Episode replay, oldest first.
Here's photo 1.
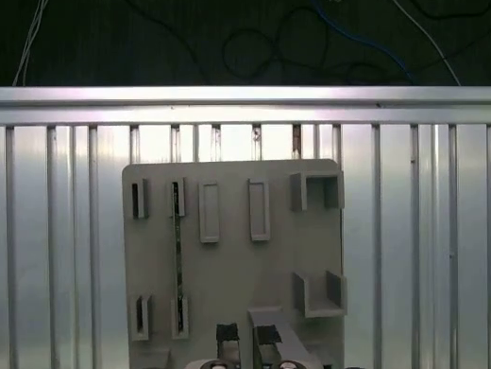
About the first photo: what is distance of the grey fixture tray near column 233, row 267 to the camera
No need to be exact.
Approximately 35 cm

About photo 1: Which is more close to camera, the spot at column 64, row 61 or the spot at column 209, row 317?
The spot at column 209, row 317

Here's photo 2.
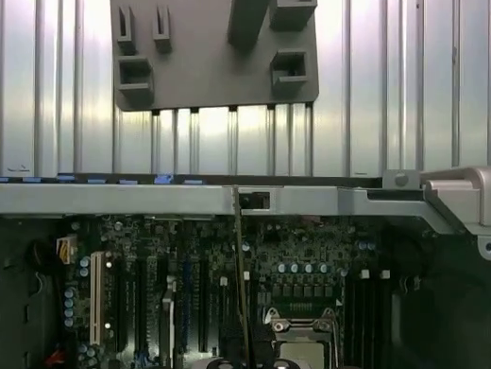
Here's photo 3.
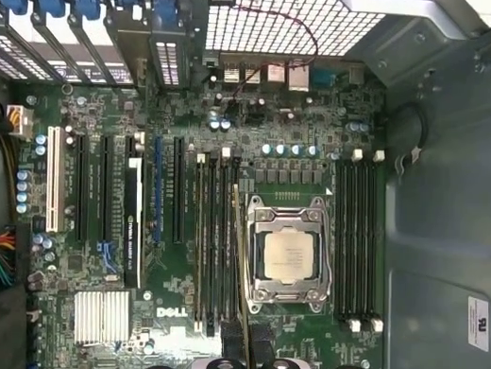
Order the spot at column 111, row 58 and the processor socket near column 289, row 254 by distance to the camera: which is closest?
The spot at column 111, row 58

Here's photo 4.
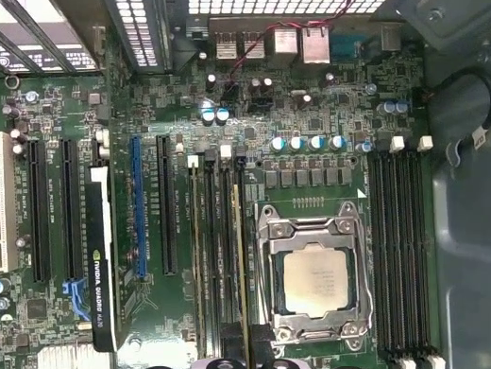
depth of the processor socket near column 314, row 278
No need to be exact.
Approximately 25 cm

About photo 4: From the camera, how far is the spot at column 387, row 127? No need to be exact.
Approximately 27 cm

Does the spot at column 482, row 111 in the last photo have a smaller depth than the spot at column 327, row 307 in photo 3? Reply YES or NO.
YES

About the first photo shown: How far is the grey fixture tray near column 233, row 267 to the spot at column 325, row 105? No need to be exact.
Approximately 18 cm

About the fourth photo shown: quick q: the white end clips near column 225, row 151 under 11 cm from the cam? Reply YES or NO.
NO

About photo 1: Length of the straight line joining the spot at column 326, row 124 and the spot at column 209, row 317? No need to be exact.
Approximately 22 cm

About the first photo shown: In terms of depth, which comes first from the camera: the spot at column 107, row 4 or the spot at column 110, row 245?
The spot at column 110, row 245

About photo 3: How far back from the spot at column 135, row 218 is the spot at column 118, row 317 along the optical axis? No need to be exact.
Approximately 5 cm

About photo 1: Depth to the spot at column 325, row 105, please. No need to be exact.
Approximately 38 cm

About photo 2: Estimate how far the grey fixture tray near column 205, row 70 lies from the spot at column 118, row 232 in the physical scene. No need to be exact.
Approximately 18 cm

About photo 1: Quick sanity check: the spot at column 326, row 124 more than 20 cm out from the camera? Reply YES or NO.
YES

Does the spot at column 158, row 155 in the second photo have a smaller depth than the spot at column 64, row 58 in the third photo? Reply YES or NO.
NO

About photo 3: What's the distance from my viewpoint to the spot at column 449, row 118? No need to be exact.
Approximately 27 cm

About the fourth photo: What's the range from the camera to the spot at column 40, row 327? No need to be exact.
Approximately 23 cm

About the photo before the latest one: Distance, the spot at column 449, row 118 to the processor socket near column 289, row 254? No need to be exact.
Approximately 16 cm

